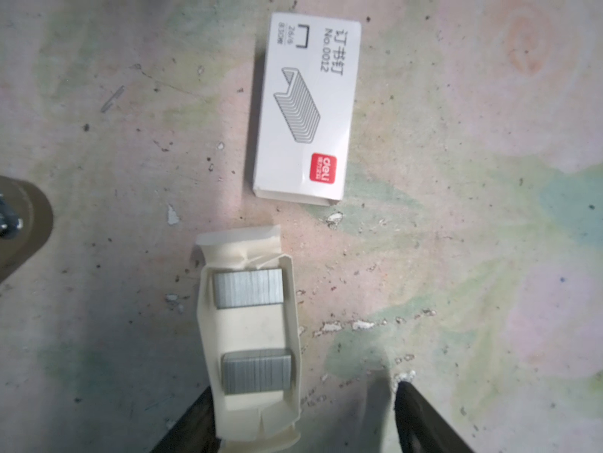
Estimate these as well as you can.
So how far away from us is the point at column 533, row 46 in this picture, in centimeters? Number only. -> 10.4
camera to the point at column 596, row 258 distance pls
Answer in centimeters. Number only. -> 10.0
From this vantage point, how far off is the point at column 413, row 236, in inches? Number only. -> 3.9
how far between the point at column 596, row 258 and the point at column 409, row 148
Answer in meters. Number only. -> 0.088
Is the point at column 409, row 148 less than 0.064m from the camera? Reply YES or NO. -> NO
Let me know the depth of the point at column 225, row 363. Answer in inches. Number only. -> 3.7
